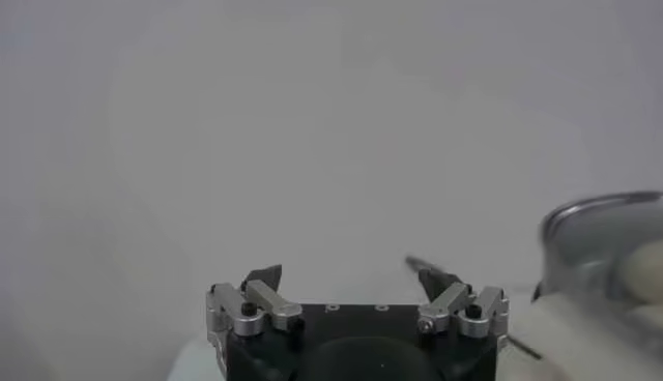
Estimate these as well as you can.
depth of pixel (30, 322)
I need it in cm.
Around 48.3 centimetres.
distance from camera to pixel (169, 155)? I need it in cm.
Around 44.1 centimetres.
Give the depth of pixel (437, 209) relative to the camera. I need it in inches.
Around 19.3 inches.
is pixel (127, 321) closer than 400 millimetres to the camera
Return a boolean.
False
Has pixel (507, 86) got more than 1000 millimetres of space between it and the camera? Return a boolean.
False
